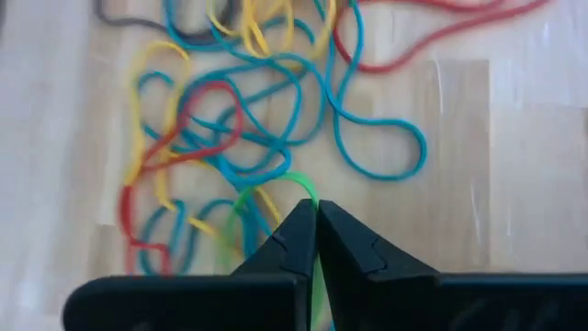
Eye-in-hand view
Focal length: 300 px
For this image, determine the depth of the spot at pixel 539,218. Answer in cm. 10.5 centimeters
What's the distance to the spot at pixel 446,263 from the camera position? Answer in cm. 11.1 centimeters
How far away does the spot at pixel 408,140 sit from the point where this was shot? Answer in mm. 120 millimeters
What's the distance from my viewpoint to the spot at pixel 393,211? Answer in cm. 11.8 centimeters
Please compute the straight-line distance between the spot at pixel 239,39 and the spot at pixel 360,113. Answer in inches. 2.7 inches
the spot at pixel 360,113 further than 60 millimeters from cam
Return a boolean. true
